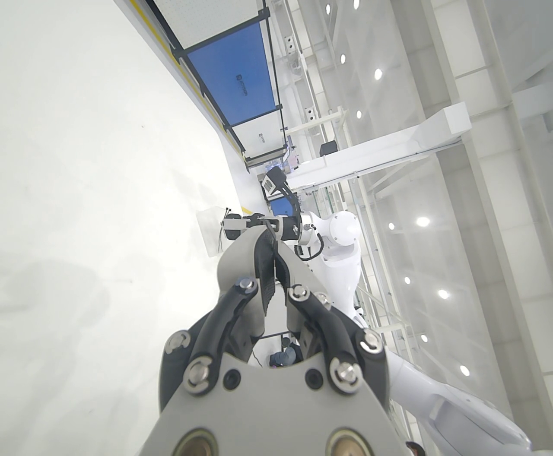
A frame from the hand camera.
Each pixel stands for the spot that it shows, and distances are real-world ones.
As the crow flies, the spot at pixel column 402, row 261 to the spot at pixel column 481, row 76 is 3.25 m.
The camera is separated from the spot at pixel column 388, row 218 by 4.43 m.
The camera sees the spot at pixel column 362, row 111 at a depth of 4.03 m.
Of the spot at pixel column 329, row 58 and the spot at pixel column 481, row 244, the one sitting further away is the spot at pixel column 329, row 58.
